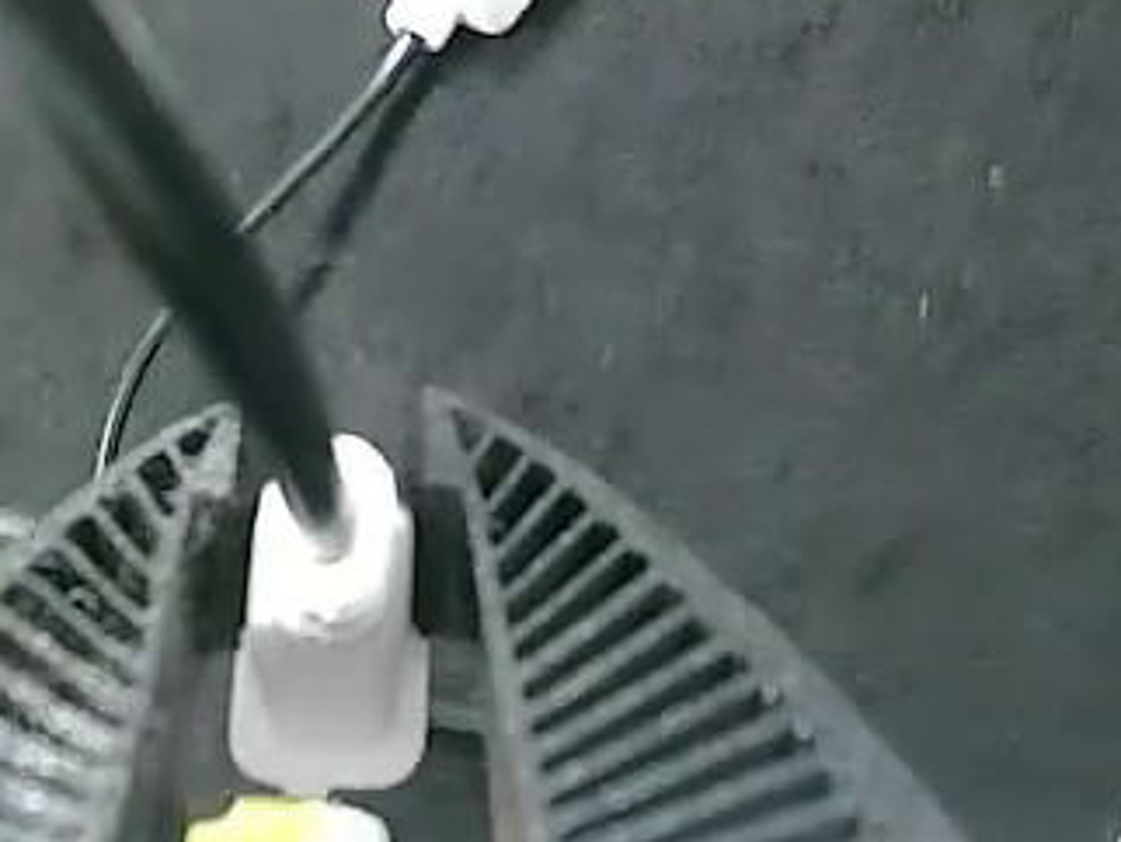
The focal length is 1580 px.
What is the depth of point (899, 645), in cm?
20.9
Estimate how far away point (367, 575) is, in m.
0.116
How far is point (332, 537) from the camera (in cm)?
11.5
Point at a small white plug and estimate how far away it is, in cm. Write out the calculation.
Location: (325, 666)
Endpoints: (245, 615), (412, 615)
Apparent size = 412 - 245 = 167 px
Real size ~ 1.3 cm
Distance from the camera = focal length * real size / apparent size = 1580 * 1.3 / 167 = 12.3 cm
